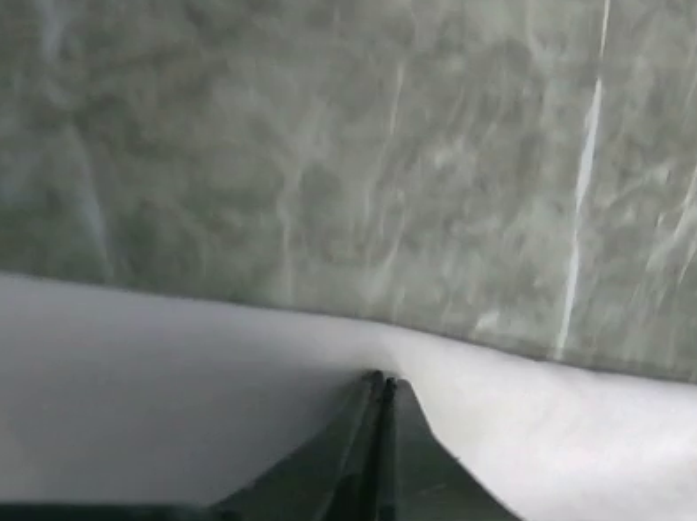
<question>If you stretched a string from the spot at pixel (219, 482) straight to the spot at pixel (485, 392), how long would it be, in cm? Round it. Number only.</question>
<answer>7</answer>
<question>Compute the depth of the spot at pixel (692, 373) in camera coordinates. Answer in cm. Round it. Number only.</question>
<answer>25</answer>
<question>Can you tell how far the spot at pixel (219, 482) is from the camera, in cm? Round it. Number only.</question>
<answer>13</answer>
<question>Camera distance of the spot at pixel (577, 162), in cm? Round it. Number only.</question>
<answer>18</answer>
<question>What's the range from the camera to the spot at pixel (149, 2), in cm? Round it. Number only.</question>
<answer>11</answer>
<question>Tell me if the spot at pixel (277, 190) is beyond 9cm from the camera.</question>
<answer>Yes.</answer>
